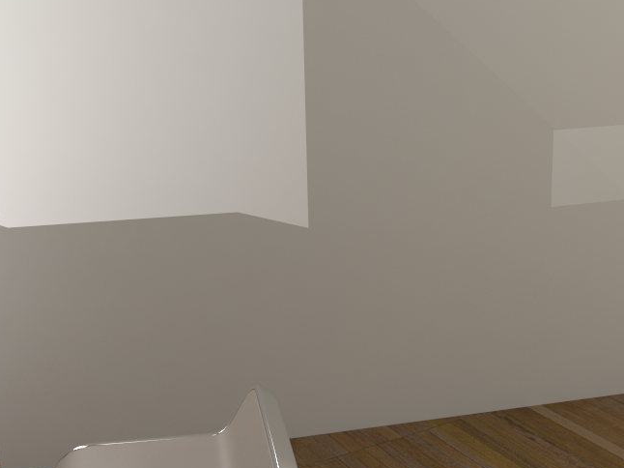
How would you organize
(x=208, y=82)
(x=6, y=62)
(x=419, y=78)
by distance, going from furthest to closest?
(x=419, y=78)
(x=208, y=82)
(x=6, y=62)

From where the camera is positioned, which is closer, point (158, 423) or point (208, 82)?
point (208, 82)

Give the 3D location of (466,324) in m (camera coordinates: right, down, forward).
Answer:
(0.59, 0.35, 3.34)

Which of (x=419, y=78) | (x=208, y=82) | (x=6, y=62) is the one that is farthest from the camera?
(x=419, y=78)

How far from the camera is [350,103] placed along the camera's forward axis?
300cm

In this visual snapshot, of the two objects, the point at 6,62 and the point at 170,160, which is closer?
the point at 6,62

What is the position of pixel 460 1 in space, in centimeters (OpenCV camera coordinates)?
(53, -83, 301)

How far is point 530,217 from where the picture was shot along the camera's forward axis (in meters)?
3.30

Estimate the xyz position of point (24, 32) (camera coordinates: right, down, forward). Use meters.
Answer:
(-0.91, -0.64, 2.66)

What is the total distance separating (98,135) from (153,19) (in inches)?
16.6

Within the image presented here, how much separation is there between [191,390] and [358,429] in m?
0.67

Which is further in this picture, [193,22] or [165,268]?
[165,268]

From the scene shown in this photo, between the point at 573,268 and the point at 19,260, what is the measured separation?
208cm

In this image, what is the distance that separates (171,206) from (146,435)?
2.76ft

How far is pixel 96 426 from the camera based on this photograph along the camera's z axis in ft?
9.99

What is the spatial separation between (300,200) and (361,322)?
0.53 metres

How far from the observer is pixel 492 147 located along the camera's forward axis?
319 cm

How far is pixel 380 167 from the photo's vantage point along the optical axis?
3.09 m

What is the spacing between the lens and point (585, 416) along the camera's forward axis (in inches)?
135

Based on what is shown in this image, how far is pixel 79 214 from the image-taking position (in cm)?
285

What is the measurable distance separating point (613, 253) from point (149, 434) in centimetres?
193

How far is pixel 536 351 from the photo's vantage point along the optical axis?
11.3 feet

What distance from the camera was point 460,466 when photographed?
120 inches
